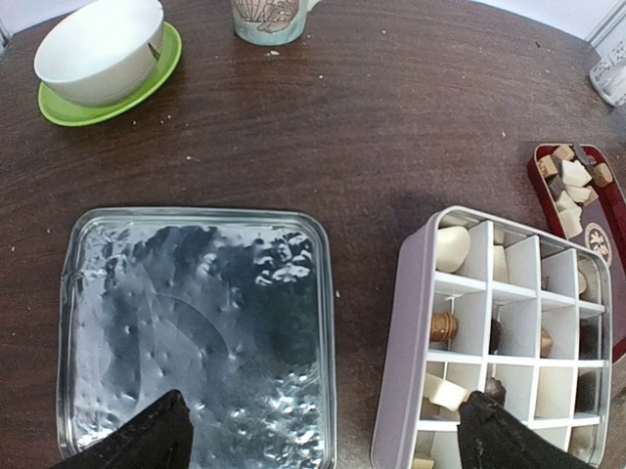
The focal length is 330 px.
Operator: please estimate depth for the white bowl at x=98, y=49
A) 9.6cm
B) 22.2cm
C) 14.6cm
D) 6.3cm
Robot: B
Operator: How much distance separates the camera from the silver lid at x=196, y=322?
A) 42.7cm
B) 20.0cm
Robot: B
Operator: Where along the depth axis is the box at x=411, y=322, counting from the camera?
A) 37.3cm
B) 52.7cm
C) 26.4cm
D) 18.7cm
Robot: D
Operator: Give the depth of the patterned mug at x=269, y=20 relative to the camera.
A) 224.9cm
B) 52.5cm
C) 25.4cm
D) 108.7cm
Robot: C
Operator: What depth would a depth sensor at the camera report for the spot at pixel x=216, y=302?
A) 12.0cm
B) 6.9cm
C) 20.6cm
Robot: C
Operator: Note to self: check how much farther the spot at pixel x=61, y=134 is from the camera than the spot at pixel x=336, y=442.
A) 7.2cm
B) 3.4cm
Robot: B
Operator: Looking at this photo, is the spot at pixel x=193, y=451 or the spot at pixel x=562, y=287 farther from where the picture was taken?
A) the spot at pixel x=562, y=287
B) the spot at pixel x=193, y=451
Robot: A
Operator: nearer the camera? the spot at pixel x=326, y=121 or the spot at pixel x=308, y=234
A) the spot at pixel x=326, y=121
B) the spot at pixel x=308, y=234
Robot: B
